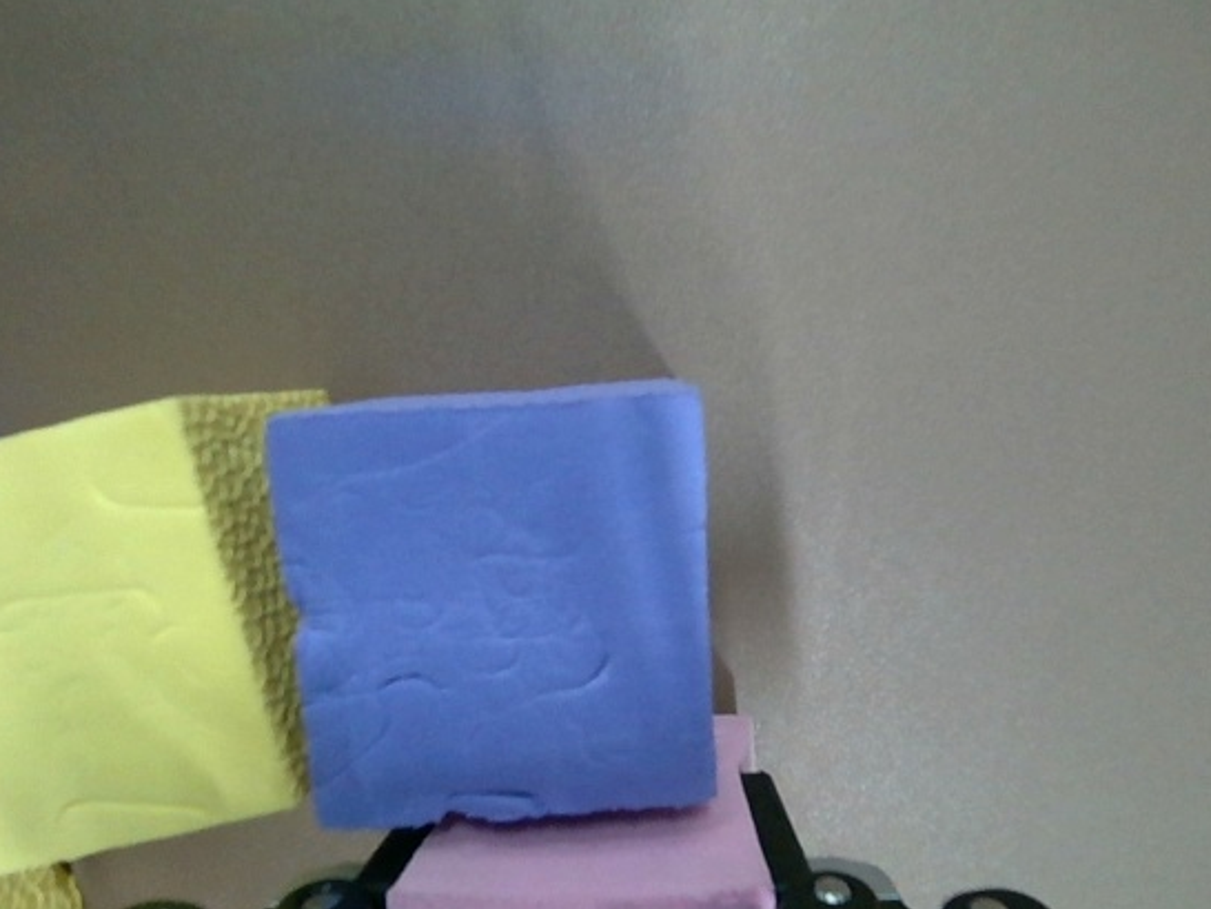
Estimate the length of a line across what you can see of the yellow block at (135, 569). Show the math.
Physical span ≈ 6.2 cm
Opposite edges: (135, 406), (135, 843)
Span in the image = 843 − 406 = 437 px
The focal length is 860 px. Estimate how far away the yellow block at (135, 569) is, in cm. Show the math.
Depth = focal length × physical span / span in the image = 860 × 6.2 / 437 = 12.2 cm
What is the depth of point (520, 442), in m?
0.116
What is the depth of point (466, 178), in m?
0.169
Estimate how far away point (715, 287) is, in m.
0.172
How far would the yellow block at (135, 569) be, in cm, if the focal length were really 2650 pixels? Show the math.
Depth = focal length × physical span / span in the image = 2650 × 6.2 / 437 = 37.6 cm
